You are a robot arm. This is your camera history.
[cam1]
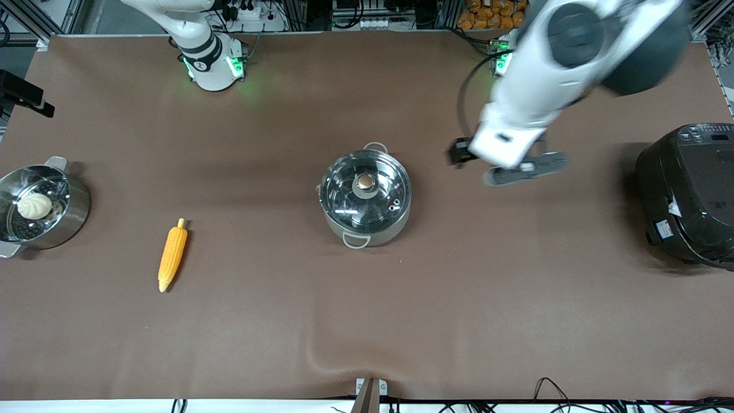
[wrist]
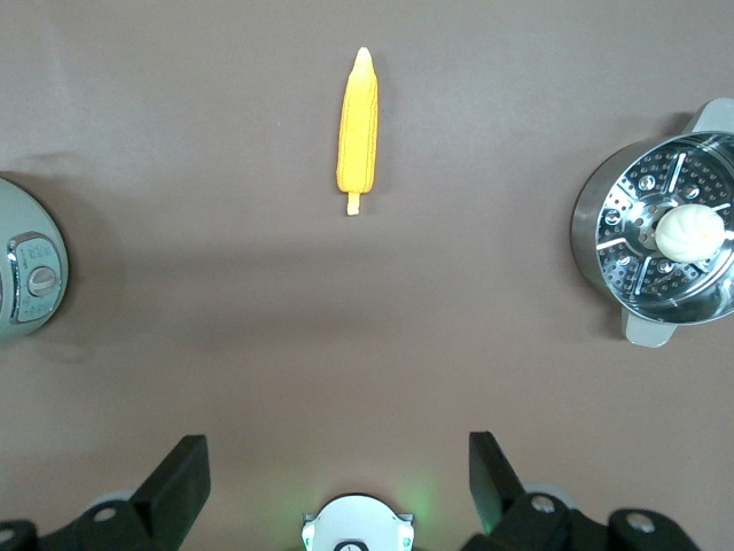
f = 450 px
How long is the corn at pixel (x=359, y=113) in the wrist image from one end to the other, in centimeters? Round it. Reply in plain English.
Best guess, 21 cm.
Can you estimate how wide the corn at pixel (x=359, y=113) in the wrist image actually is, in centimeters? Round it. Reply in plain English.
It's about 5 cm across.
